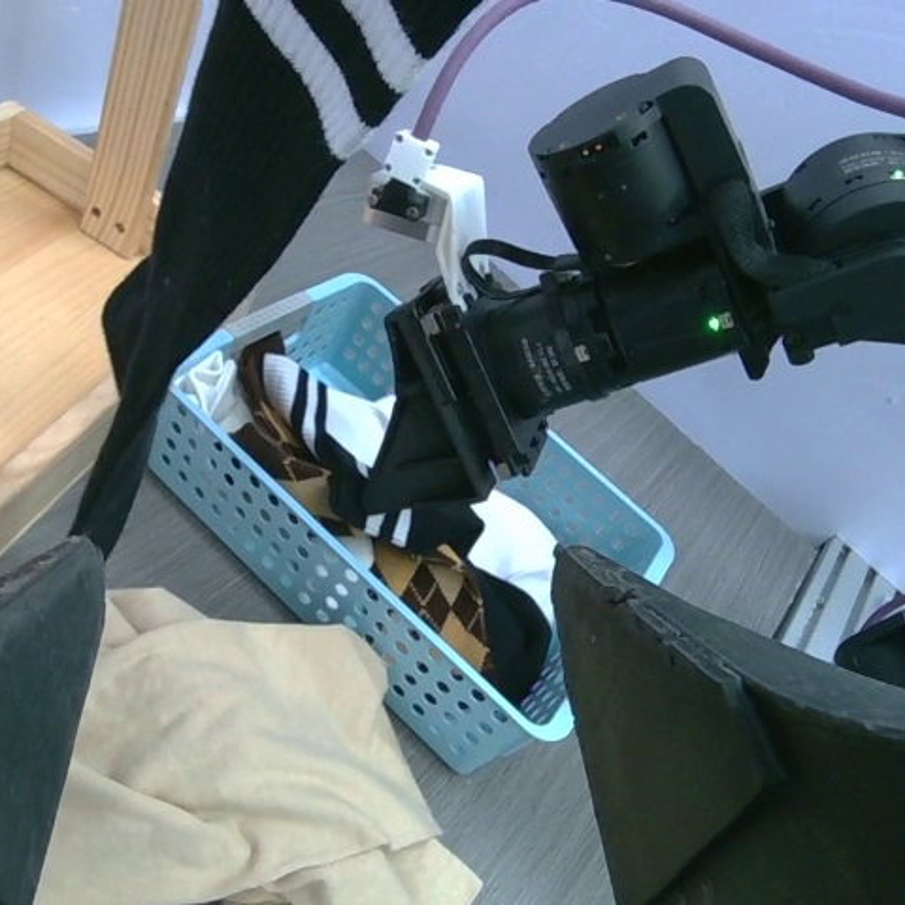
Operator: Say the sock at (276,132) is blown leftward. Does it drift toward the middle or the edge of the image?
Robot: the edge
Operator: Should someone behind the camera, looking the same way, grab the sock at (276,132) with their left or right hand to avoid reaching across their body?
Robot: left
